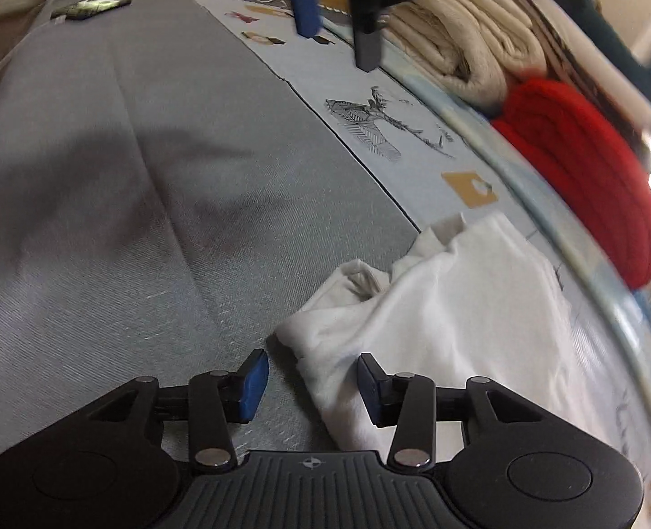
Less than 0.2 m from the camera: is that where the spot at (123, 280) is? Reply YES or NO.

YES

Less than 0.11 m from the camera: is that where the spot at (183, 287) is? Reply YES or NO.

NO

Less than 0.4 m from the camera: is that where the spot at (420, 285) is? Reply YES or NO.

YES

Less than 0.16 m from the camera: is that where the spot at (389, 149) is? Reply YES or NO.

NO

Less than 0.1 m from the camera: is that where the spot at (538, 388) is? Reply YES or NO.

NO

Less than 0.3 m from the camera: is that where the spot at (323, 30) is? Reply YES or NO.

NO

